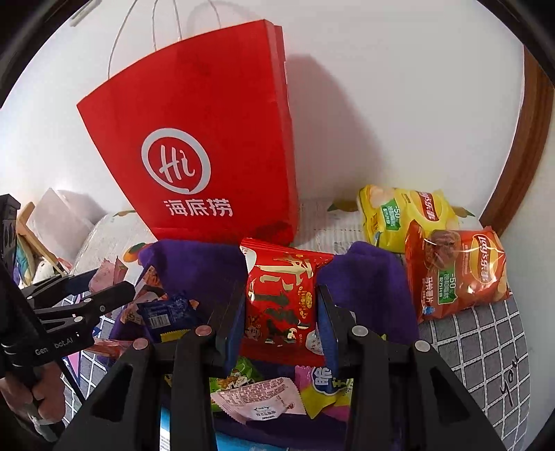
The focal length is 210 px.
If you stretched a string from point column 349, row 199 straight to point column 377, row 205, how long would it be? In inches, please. Roughly 3.7 inches
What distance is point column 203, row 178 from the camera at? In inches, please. Roughly 7.9 inches
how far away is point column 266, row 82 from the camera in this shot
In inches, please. Roughly 5.1 inches
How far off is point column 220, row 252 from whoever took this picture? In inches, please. Roughly 10.4 inches
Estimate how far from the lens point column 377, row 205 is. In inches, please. Roughly 10.5 inches
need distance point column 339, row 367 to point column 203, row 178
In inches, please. Roughly 7.8 inches
